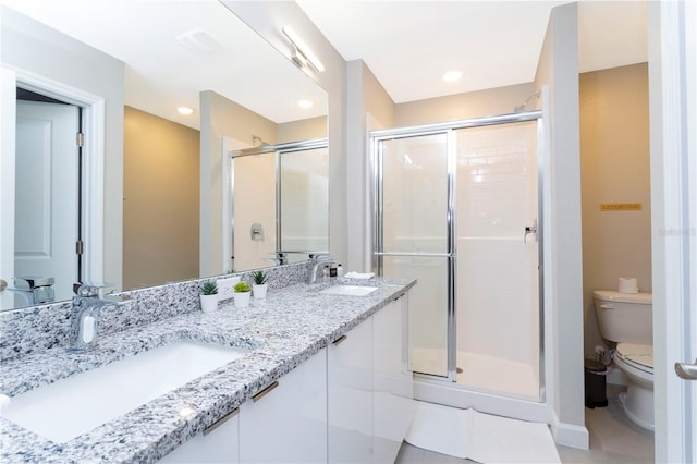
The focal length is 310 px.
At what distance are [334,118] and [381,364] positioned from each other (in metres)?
1.65

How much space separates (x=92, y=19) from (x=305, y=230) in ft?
4.37

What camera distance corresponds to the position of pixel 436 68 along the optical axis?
98.7 inches

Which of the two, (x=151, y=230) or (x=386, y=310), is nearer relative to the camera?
(x=151, y=230)

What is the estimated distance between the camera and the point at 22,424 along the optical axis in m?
0.57

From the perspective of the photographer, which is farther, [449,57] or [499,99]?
[499,99]

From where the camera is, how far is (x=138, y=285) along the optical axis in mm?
1012

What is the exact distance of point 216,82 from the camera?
4.49ft

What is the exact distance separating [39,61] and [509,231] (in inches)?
126

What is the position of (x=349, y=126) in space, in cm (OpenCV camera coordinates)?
(0, -80, 239)

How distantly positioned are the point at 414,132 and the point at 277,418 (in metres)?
2.21

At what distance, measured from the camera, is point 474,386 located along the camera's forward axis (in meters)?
2.33

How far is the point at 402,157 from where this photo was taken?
270cm

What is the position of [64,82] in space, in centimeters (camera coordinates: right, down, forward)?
(-75, -39, 83)

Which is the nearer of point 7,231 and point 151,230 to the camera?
point 7,231

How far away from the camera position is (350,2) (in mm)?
1802

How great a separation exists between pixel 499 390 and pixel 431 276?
92 cm

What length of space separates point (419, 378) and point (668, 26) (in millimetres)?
2307

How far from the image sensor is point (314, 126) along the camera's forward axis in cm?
201

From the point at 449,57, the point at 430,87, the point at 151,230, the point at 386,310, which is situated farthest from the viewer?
the point at 430,87

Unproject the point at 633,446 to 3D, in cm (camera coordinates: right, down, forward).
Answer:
(163, 122, 180)

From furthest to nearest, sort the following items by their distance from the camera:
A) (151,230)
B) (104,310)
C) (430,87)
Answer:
(430,87) → (151,230) → (104,310)

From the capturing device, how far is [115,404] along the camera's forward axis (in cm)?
71
